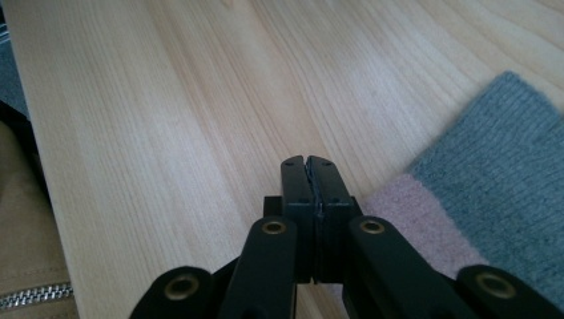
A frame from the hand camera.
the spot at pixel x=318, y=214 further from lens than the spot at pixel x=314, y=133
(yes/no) no
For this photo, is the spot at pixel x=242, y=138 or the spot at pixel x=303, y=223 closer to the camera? the spot at pixel x=303, y=223
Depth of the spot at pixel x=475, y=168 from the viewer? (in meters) 0.118 metres
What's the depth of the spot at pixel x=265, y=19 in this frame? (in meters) 0.154 metres
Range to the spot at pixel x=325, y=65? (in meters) 0.142 metres
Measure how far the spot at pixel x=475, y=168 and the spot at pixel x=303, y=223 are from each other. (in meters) 0.087 metres
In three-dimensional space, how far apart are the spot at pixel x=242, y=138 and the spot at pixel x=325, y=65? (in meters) 0.054 metres
